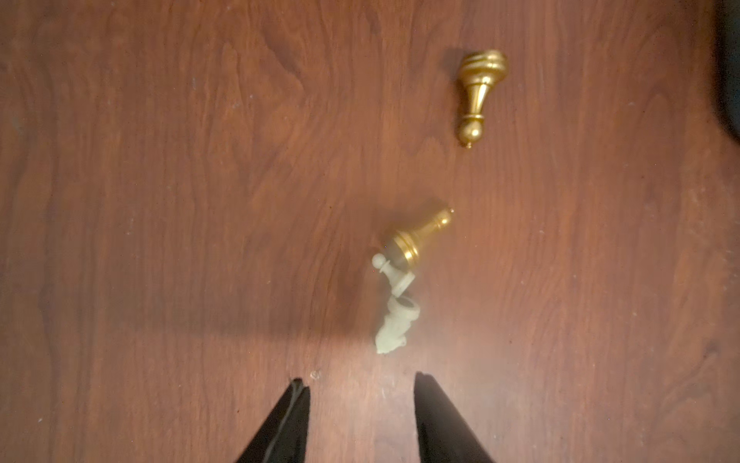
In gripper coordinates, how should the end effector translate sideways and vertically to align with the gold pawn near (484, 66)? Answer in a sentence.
To center the gold pawn near (484, 66) on the tool axis, the gripper moves 6.2 cm right and 10.0 cm up.
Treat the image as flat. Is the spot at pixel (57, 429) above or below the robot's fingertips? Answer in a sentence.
The spot at pixel (57, 429) appears below the robot's fingertips in the image.
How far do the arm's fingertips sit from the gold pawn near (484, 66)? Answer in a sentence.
From the fingertips, the distance to the gold pawn near (484, 66) comes to 15.2 cm.
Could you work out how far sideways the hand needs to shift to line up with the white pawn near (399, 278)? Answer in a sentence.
The lateral move that lines the hand up with the white pawn near (399, 278) is 1.8 cm right.
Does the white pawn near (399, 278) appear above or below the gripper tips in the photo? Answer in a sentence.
In the photo, the white pawn near (399, 278) is above the gripper tips.
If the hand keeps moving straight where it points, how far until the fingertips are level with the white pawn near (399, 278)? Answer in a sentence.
Along where the gripper points, the separation between its tips and the white pawn near (399, 278) is 5.4 cm.
